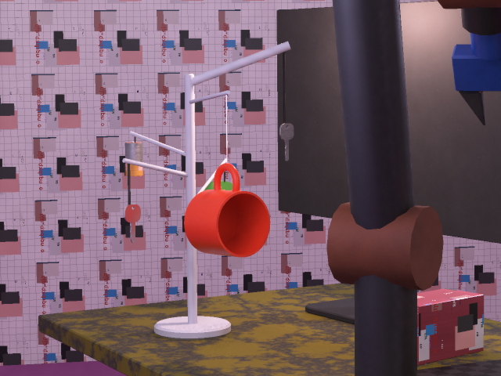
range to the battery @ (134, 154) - 7 feet.
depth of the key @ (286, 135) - 6 feet.
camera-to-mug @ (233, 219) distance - 6 feet.
